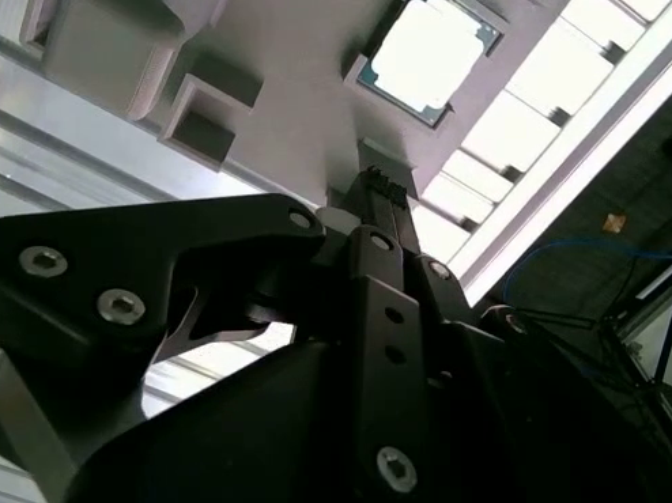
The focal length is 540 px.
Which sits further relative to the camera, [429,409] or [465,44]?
[465,44]

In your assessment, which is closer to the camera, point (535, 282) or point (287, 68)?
point (287, 68)

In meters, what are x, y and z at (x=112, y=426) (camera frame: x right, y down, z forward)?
(-0.030, 0.024, 0.073)

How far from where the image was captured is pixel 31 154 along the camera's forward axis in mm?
305

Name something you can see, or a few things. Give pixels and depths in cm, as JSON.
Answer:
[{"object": "cpu", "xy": [429, 53], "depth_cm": 25.5}]

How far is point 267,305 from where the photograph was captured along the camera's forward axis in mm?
120

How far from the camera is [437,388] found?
97 mm

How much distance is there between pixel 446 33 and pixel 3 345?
0.765 ft

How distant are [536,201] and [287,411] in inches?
10.98

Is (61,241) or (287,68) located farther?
(287,68)

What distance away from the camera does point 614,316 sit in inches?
50.57

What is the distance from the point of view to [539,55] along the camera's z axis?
0.276 meters

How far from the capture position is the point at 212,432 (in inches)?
2.66

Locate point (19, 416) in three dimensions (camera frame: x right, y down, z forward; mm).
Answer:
(-44, 23, 74)

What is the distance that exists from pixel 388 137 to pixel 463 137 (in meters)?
0.041

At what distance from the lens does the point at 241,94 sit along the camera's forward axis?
0.826 feet

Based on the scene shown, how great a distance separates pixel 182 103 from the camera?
0.245m

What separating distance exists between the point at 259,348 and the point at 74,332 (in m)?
0.333
